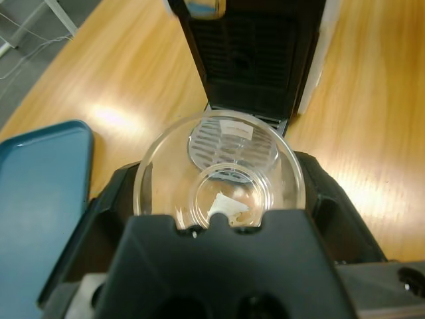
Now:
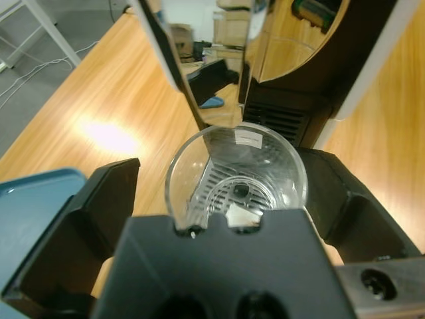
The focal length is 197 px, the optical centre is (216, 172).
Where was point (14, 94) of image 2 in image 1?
[20, 74]
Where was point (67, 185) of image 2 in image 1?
[74, 137]
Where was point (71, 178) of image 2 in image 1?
[77, 131]
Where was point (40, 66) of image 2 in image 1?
[43, 45]
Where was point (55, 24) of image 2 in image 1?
[57, 0]
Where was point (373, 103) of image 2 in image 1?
[374, 48]
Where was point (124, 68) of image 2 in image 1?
[124, 26]
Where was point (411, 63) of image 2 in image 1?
[414, 11]
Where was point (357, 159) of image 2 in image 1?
[355, 102]
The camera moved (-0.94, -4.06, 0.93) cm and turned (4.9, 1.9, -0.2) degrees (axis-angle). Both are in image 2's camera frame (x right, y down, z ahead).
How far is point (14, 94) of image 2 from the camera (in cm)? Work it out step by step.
In image 1: (20, 74)
Lens distortion: too large to triangulate
Estimated depth ≈ 158.1 cm
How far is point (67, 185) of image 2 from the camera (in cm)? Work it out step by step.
In image 1: (74, 137)
Lens distortion: small
Without the rotation = (74, 137) rotated by (-4.9, -1.9, 0.2) degrees = (66, 153)
Shift in y = 153 - 185 = -32 px
Pixels from centre = 153 - 172 = -19 px
Depth = (focal length · move down - pixels from centre · move ahead) / shift = (197 · (-4.06) - (-19) · 0.93) / (-32) = (-799.82 - (-17.67)) / (-32) = -782.15 / (-32) = 24.4 cm
